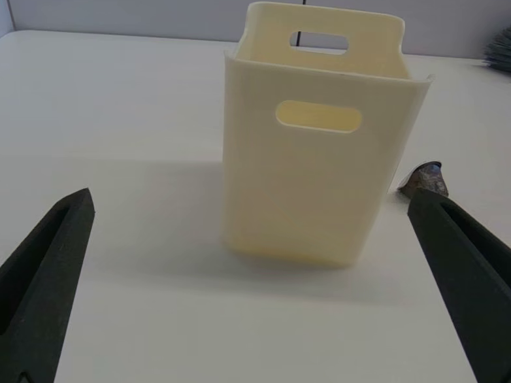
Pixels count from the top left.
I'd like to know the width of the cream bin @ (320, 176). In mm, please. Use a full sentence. The width across the cream bin @ (320, 176) works out to 92 mm.
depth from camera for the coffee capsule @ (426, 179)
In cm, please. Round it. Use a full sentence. Along the camera's viewing axis, the coffee capsule @ (426, 179) is 31 cm out.
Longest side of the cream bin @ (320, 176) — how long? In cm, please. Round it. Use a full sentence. In real life, the cream bin @ (320, 176) is about 16 cm long.
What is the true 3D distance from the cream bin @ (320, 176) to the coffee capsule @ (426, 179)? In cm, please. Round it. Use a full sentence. The direct distance between the cream bin @ (320, 176) and the coffee capsule @ (426, 179) works out to 13 cm.
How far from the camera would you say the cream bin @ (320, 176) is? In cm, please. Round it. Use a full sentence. The cream bin @ (320, 176) has a depth from the camera of 23 cm.
